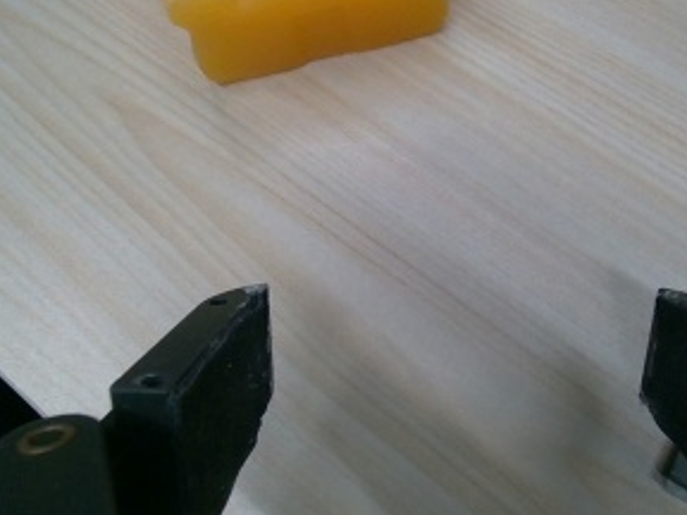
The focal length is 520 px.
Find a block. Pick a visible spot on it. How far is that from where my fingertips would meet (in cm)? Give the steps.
Where the fingertips would meet: pixel (448, 306), depth ~ 11.2 cm
Block: pixel (301, 27), depth ~ 13.7 cm
Forward = object depth - fingertip depth = 13.7 - 11.2 = 2.5 cm
Right of the fingertips ~ -3.7 cm
Down from the fingertips ~ -7.3 cm
Distance = sqrt(forward**2 + right**2 + down**2) = sqrt(2.5**2 + (-3.7)**2 + (-7.3)**2) = 8.6 cm
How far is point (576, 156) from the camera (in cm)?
14.3
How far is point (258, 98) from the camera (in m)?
0.15
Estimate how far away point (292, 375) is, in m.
0.13
